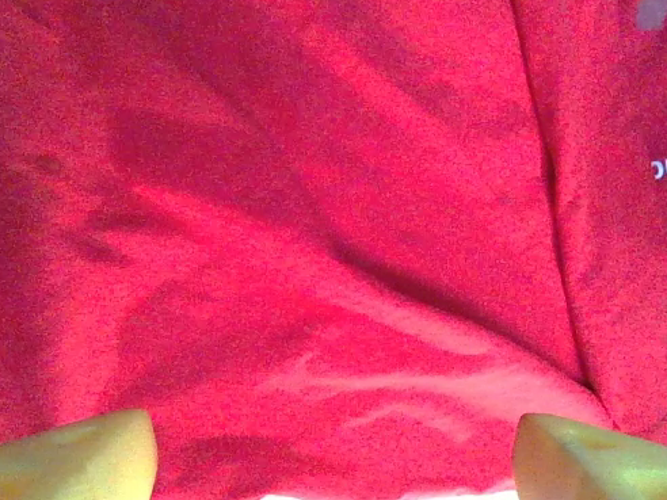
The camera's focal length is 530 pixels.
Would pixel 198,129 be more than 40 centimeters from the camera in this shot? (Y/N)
N
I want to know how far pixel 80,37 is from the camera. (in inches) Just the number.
5.9
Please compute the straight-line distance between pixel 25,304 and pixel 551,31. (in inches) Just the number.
9.2
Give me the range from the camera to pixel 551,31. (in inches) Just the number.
9.3
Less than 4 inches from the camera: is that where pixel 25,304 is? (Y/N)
N
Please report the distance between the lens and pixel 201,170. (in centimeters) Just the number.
17.2
